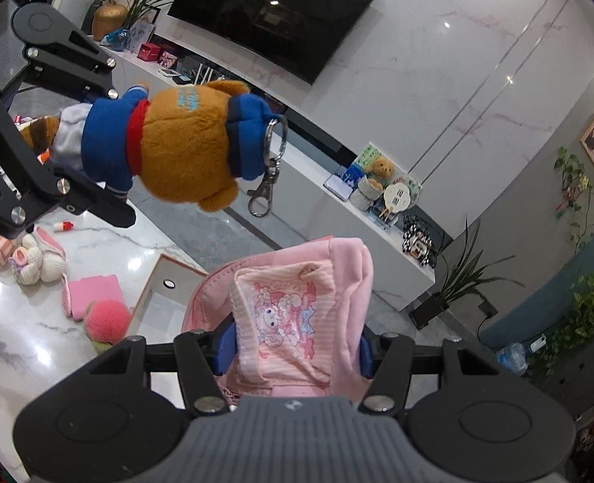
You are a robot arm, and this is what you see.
nearer of the spot at [402, 270] and the spot at [57, 355]: the spot at [57, 355]
straight-line distance the spot at [57, 355] to the spot at [522, 230]: 2019 millimetres
deeper object, the spot at [142, 431] vs the spot at [396, 51]: the spot at [396, 51]
range the spot at [396, 51] to the spot at [336, 375]: 1571 millimetres
the spot at [522, 230] z-depth: 1344 millimetres
